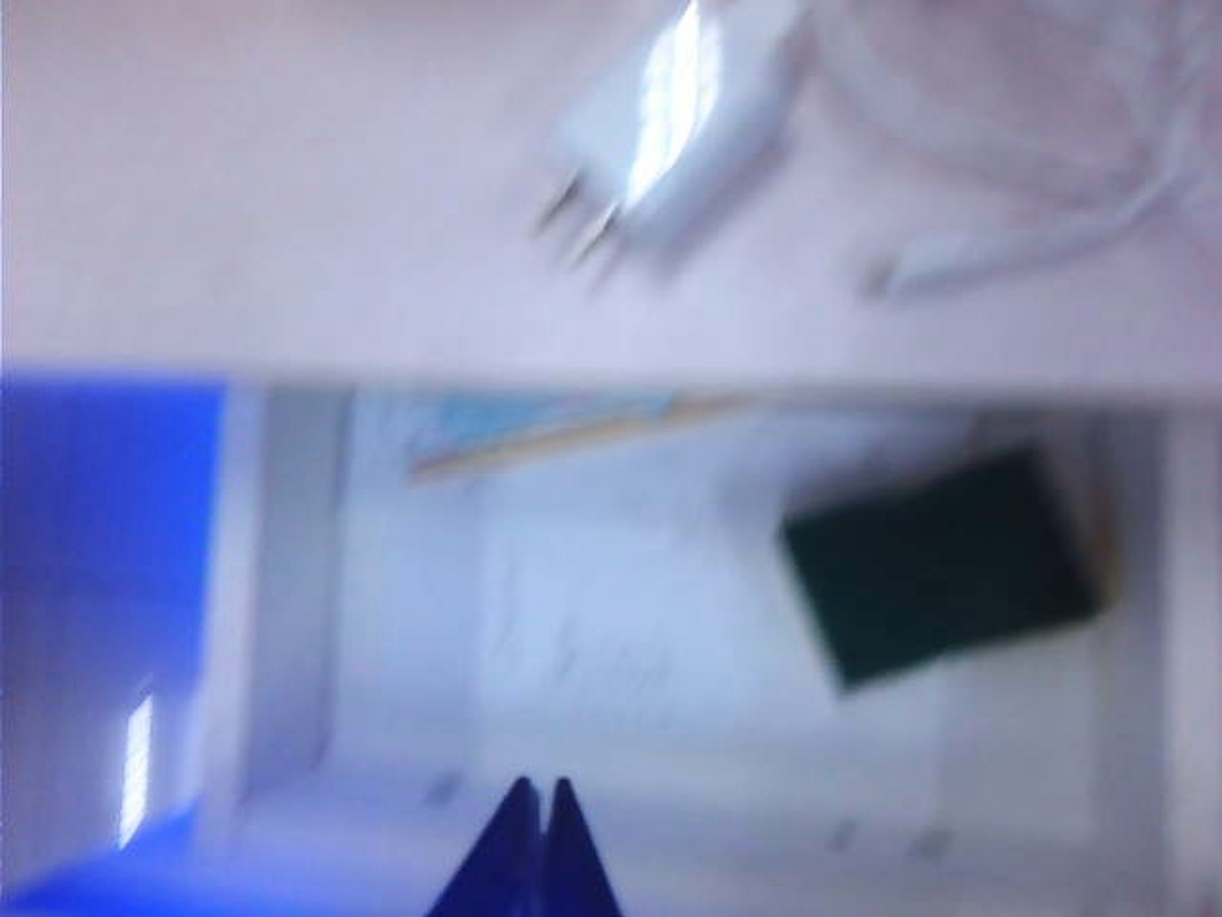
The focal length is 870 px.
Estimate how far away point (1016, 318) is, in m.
0.20
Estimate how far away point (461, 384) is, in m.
0.22
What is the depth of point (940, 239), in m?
0.20
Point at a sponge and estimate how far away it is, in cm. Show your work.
Pixel: (940, 562)
Edge pixels: (810, 609), (1070, 526)
Apparent size = sqrt((1070 - 810)^2 + (609 - 526)^2) = 273 px
Real size ≈ 10.3 cm
Distance = focal length * real size / apparent size = 870 * 10.3 / 273 = 32.8 cm
